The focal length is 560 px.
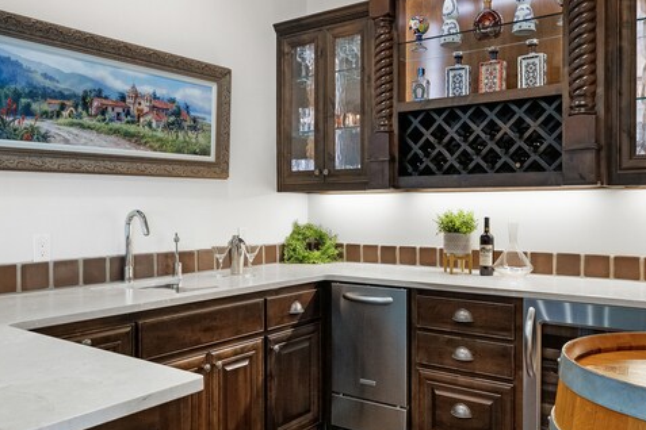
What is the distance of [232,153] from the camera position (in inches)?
135

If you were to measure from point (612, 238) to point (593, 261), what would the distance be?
0.15 metres

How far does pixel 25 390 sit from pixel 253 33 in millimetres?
2853

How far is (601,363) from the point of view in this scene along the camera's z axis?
100 cm

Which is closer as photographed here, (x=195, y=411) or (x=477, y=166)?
(x=195, y=411)

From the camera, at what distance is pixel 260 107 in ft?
11.9

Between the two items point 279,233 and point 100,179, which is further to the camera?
point 279,233

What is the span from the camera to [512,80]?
2.94 m

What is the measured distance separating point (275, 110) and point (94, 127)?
52.5 inches

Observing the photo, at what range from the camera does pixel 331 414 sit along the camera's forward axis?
3033 mm

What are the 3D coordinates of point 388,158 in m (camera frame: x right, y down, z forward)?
(0.36, -0.31, 3.14)

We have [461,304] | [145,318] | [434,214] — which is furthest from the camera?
[434,214]

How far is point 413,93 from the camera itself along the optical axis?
3.17 metres

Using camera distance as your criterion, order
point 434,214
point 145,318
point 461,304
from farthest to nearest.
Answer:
point 434,214
point 461,304
point 145,318

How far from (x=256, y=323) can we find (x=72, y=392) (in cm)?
155

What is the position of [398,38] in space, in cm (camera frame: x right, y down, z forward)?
(43, -100, 316)

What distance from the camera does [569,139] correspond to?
2570 mm

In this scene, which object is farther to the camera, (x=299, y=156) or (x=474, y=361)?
(x=299, y=156)

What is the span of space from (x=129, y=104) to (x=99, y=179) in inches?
15.7

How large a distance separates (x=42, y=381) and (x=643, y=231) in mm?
2682

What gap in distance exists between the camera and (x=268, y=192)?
3677 mm

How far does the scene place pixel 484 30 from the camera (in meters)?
2.98

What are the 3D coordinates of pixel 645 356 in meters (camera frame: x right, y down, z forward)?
(0.60, 0.27, 1.04)
